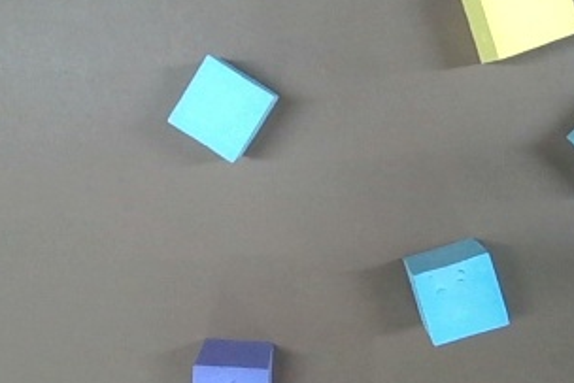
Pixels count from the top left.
Which way would a fan aimed from the light blue block at pixel (221, 110) at the yellow cube at pixel (520, 10) push the air, left or right as seen by the camera?
right
For the yellow cube at pixel (520, 10) to have a larger x coordinate than the light blue block at pixel (221, 110), which way must the x-axis increase across the image: right or left?
right
